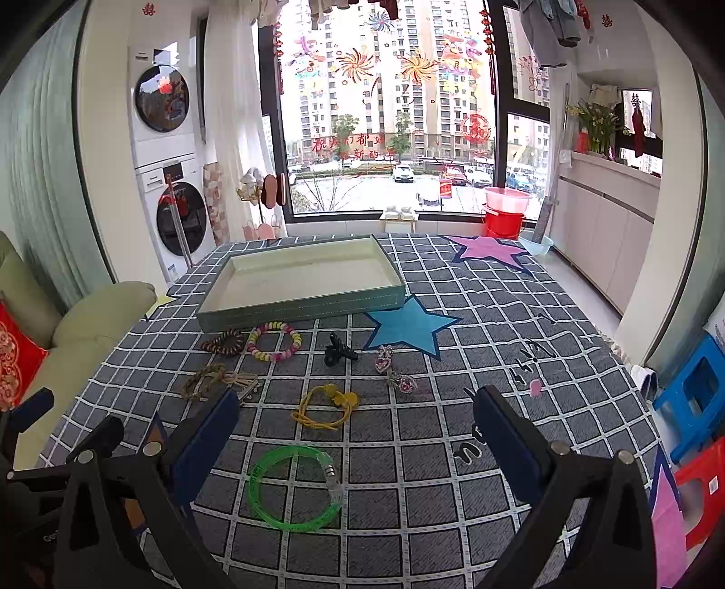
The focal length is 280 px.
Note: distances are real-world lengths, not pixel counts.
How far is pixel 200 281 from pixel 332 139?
1870 mm

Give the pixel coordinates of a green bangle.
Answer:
(295, 487)

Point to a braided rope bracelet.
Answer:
(206,381)

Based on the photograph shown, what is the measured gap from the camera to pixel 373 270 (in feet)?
1.57

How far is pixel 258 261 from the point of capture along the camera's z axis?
0.52m

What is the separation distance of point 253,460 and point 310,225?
86.68 inches

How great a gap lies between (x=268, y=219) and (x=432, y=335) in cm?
200.8

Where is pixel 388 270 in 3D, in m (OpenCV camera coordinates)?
(0.053, -0.063, 0.447)

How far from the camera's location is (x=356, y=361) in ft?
0.99

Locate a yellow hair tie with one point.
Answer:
(324, 406)

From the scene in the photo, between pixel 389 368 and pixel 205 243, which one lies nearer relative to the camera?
pixel 389 368

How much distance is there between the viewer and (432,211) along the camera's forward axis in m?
2.09

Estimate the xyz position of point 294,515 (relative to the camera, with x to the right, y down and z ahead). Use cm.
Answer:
(-4.6, 15.5, 16.3)

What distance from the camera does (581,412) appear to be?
0.664 feet

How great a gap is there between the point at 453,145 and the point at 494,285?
191.3cm

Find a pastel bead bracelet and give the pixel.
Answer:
[274,341]

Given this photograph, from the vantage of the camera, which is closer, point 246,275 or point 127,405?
point 127,405

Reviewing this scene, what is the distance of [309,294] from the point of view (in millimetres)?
417

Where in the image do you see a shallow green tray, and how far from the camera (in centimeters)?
(299, 306), 35.4 centimeters

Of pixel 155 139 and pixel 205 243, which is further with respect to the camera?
pixel 205 243

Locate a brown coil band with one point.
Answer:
(223, 343)

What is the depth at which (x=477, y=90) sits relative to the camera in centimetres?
147.1

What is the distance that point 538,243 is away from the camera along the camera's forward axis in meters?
1.79
